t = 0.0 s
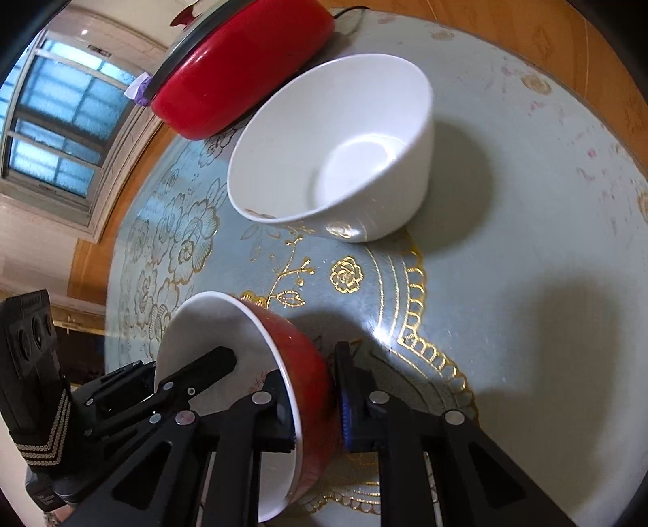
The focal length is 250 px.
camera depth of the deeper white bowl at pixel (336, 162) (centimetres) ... 14
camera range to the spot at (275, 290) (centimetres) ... 16
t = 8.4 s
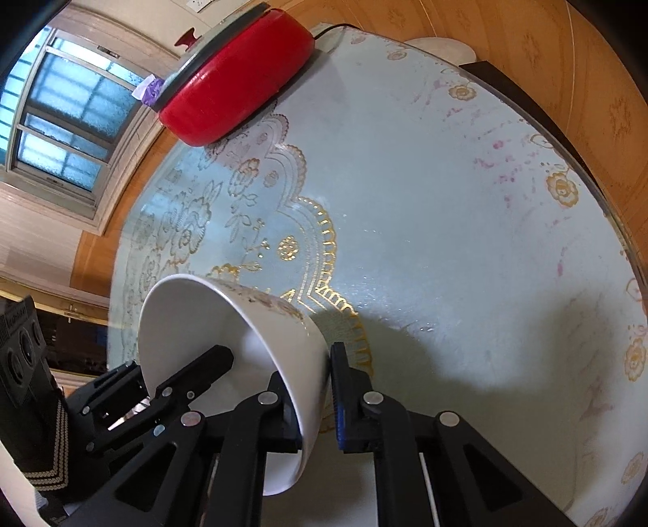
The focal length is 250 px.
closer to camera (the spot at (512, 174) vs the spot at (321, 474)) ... spot at (512, 174)
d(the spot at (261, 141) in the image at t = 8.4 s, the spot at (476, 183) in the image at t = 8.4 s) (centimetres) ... 25
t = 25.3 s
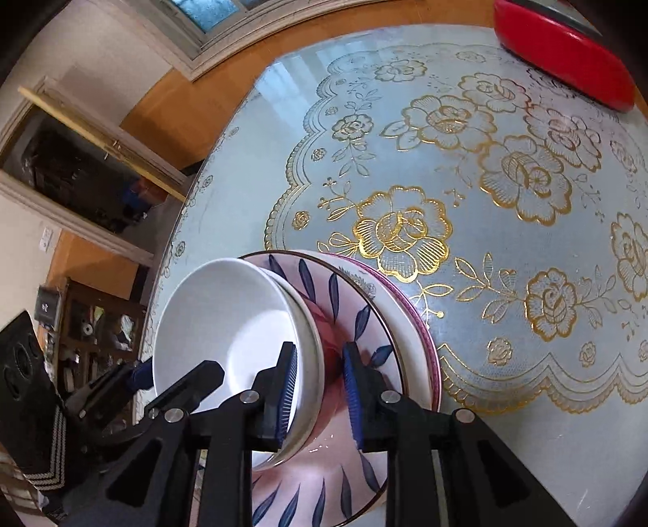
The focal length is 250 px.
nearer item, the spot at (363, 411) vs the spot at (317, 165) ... spot at (363, 411)
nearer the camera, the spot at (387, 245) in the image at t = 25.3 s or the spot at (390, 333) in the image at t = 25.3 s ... spot at (390, 333) in the image at t = 25.3 s
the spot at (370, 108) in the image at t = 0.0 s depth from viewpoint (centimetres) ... 11
